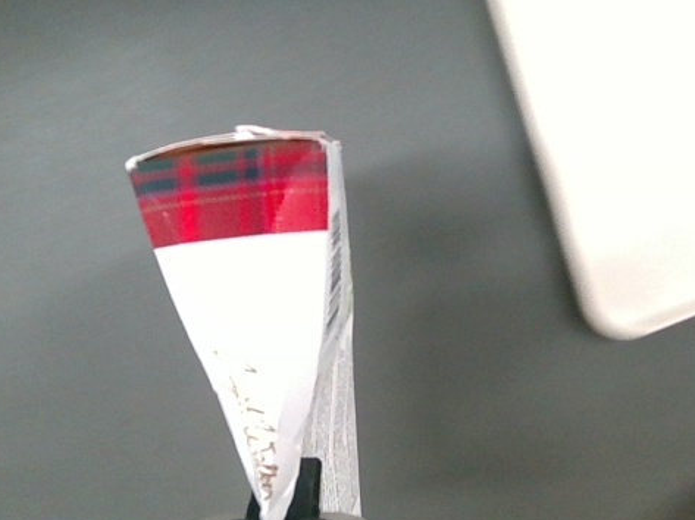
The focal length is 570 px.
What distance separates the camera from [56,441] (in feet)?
1.197

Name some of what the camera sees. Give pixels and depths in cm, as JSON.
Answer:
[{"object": "box", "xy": [257, 309], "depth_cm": 12.3}]

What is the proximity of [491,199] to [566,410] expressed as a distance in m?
0.157

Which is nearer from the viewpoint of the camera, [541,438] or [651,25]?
[651,25]

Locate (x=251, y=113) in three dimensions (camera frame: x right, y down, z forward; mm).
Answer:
(-56, -85, 340)

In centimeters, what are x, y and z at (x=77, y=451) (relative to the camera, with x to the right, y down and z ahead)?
(-18.2, 12.9, 36.7)

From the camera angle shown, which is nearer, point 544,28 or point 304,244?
point 304,244

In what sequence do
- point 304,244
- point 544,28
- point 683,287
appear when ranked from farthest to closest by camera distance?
point 683,287 > point 544,28 > point 304,244

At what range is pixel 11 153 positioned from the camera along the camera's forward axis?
0.332 metres

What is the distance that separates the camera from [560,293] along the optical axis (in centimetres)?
37.5

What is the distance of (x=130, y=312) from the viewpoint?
1.162ft

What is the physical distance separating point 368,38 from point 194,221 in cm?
24.9

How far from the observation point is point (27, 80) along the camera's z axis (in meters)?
0.326

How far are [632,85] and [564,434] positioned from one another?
230 mm

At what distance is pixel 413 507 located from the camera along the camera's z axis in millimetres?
395

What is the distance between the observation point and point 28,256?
34.3 cm

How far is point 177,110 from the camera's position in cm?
33.6

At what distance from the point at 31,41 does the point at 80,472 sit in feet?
0.890
